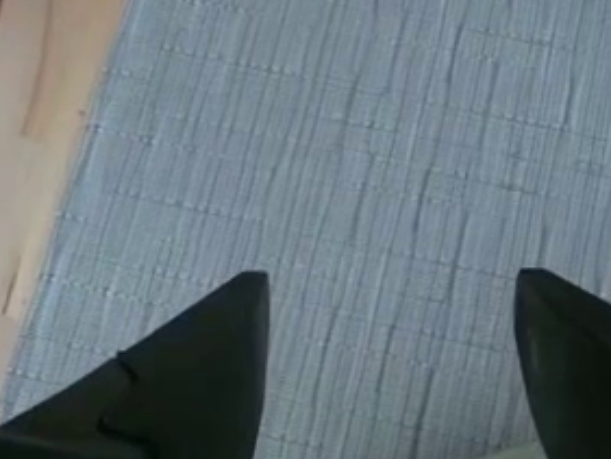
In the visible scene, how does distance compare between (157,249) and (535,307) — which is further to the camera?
(157,249)

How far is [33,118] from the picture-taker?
257mm

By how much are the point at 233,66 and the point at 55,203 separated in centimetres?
8.0

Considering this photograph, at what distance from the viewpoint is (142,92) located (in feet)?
0.839

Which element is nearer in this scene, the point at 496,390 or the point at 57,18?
the point at 496,390

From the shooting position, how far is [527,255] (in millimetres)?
239

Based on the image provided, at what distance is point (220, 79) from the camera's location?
0.254 m

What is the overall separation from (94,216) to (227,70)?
70 mm

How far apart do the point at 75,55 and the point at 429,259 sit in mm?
149

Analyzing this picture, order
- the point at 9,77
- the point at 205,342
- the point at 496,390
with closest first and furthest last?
the point at 205,342 → the point at 496,390 → the point at 9,77

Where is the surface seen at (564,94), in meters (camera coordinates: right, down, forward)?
(0.093, -0.048, 0.246)

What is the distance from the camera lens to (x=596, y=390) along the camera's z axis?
0.079 meters

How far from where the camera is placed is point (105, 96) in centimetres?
25.6

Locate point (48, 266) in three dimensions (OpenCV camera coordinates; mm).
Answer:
(-89, 12, 249)

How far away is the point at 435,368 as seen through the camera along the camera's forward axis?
236mm

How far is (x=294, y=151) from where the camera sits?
0.249m

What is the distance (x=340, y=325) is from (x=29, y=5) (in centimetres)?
16.6

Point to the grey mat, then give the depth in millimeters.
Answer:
(503,133), 245 millimeters
